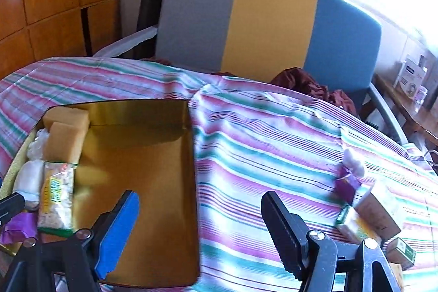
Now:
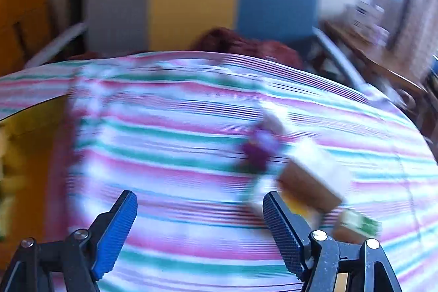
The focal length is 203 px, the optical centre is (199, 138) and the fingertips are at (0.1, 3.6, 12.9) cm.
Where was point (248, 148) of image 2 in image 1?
[339, 184]
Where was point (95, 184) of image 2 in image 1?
[220, 196]
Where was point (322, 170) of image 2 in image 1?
[388, 207]
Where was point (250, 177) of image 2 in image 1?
[340, 207]
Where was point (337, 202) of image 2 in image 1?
[395, 231]
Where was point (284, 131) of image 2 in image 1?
[363, 174]
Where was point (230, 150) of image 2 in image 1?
[325, 183]
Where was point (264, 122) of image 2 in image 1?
[347, 164]
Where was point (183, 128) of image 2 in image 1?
[289, 158]
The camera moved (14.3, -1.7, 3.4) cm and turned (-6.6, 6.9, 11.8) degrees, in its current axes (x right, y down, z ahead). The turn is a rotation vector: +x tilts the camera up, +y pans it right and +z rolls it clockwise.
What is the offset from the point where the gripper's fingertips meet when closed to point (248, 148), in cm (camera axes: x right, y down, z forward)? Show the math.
In image 1: (339, 184)
Lens distortion: too large to triangulate
Depth ≈ 27.2 cm
Right of the camera = (x − centre x) × depth ÷ focal length = (248 − 199) × 27.2 ÷ 203 = 6.6 cm
Down from the camera = (y − centre y) × depth ÷ focal length = (148 − 138) × 27.2 ÷ 203 = 1.3 cm
Offset = (right, down, depth) − fingertips = (6.6, 1.3, 27.2) − (0.1, 3.6, 12.9) = (6.5, -2.3, 14.3) cm
Is that point where the fingertips would close? no
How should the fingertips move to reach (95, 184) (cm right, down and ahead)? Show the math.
In image 1: (220, 196)
Lens distortion: too large to triangulate
Depth ≈ 23.7 cm
Right of the camera ≈ -13.6 cm
Down from the camera ≈ 6.0 cm
Offset = (right, down, depth) − fingertips = (-13.6, 6.0, 23.7) − (0.1, 3.6, 12.9) = (-13.7, 2.4, 10.8) cm
Is that point where the fingertips would close? no
